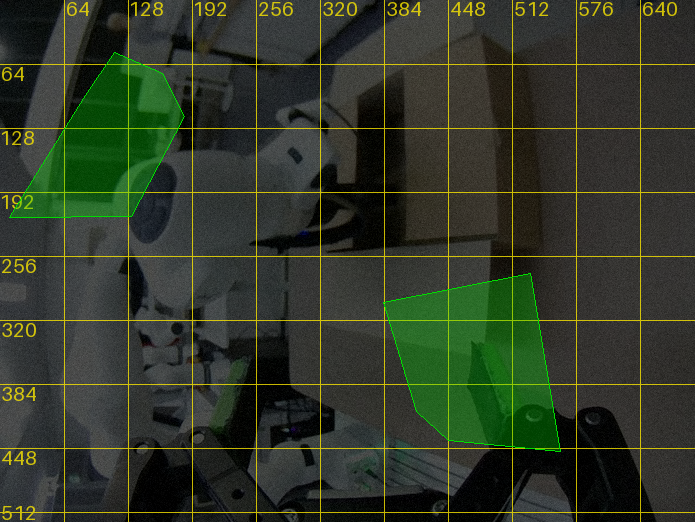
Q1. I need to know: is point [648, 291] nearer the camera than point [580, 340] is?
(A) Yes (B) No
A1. (A)

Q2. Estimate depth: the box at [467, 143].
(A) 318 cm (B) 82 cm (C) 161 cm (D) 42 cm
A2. (D)

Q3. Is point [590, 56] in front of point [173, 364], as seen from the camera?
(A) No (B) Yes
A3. (B)

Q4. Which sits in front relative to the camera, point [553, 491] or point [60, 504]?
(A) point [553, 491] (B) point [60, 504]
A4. (A)

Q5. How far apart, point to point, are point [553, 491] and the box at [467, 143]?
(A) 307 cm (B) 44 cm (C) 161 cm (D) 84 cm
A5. (B)

